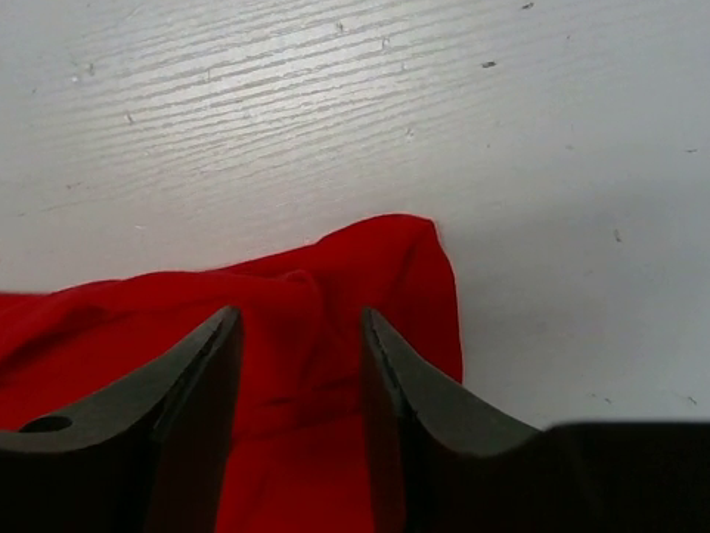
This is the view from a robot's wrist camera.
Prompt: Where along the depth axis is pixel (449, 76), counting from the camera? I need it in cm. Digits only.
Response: 19.7

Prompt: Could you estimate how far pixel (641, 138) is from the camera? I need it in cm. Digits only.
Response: 19.8

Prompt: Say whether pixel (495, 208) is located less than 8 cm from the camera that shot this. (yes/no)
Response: no

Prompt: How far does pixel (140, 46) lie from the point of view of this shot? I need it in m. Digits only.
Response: 0.199

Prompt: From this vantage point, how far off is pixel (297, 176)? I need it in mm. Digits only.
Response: 204

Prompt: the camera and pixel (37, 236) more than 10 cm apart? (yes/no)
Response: yes

